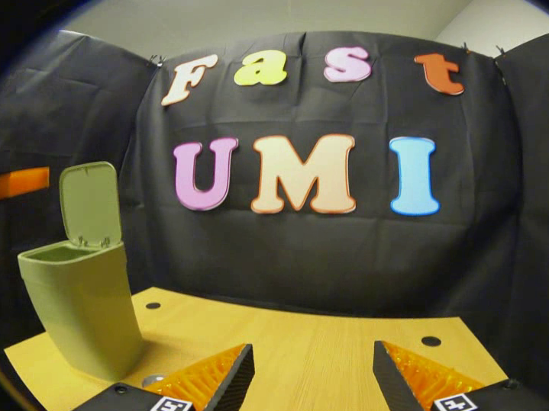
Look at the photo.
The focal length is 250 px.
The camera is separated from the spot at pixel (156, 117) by 1.104 metres.
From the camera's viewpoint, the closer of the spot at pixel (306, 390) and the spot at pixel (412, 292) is the spot at pixel (306, 390).
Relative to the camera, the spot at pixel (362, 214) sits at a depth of 0.771 metres.
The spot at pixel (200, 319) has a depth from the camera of 0.624 metres.
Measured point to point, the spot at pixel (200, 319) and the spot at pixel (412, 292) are 0.689 metres apart.
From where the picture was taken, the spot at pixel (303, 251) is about 0.813 metres away.
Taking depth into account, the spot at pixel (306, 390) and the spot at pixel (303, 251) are 0.525 metres apart.
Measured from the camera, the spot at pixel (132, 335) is 0.410 metres away.
